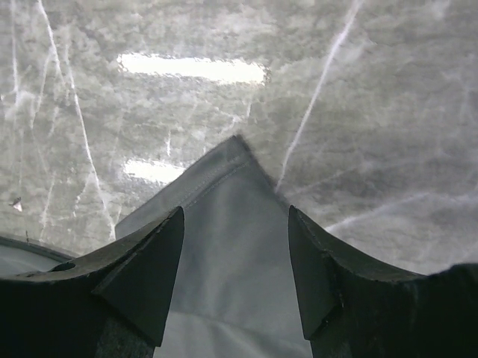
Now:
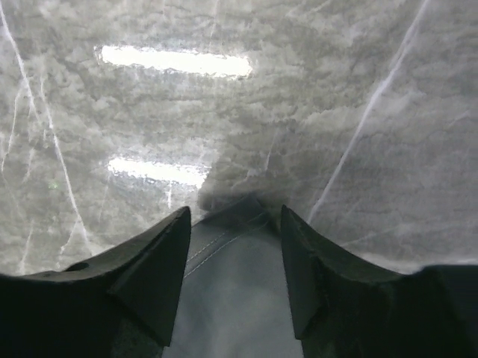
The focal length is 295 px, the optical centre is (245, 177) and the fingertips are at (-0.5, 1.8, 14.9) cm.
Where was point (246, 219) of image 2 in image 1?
[232, 161]
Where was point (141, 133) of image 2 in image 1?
[146, 89]
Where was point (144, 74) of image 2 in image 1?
[148, 38]
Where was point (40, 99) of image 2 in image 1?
[65, 63]
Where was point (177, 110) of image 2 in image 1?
[175, 67]
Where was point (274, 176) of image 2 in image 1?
[255, 122]
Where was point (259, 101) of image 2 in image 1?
[241, 56]
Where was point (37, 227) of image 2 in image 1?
[58, 179]
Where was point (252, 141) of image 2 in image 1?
[236, 91]
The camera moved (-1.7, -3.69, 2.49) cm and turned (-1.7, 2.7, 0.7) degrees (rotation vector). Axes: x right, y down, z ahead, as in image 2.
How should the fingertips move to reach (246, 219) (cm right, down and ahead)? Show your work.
Match in image 1: (232, 161)
Lens distortion: small
Corrected for the turn = (232, 161) rotated by (1.7, -2.7, -0.7) degrees = (218, 152)
Shift in y = 152 - 219 = -67 px
Pixels from centre = 152 - 177 = -25 px
Depth = (focal length × move down - pixels from centre × move ahead) / shift = (295 × (-3.69) - (-25) × 2.49) / (-67) = (-1088.55 - (-62.25)) / (-67) = -1026.3 / (-67) = 15.3 cm
Right of the camera = (x - centre x) × depth / focal length = (246 - 245) × 15.3 / 295 = 0.1 cm
Down from the camera = (y - centre y) × depth / focal length = (219 - 177) × 15.3 / 295 = 2.2 cm
Offset = (right, down, depth) - fingertips = (0.1, 2.2, 15.3) - (-0.5, 1.8, 14.9) = (0.6, 0.4, 0.4) cm
Between the fingers? yes
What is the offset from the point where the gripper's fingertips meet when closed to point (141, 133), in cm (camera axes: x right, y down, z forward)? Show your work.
Match in image 1: (146, 89)
Lens distortion: small
Corrected for the turn = (146, 89) rotated by (1.7, -2.7, -0.7) degrees = (128, 79)
Shift in y = 79 - 133 = -54 px
Pixels from centre = 79 - 177 = -98 px
Depth = (focal length × move down - pixels from centre × move ahead) / shift = (295 × (-3.69) - (-98) × 2.49) / (-54) = (-1088.55 - (-244.02)) / (-54) = -844.53 / (-54) = 15.6 cm
Right of the camera = (x - centre x) × depth / focal length = (141 - 245) × 15.6 / 295 = -5.5 cm
Down from the camera = (y - centre y) × depth / focal length = (133 - 177) × 15.6 / 295 = -2.3 cm
Offset = (right, down, depth) - fingertips = (-5.5, -2.3, 15.6) - (-0.5, 1.8, 14.9) = (-5.0, -4.1, 0.7) cm
Between the fingers? no
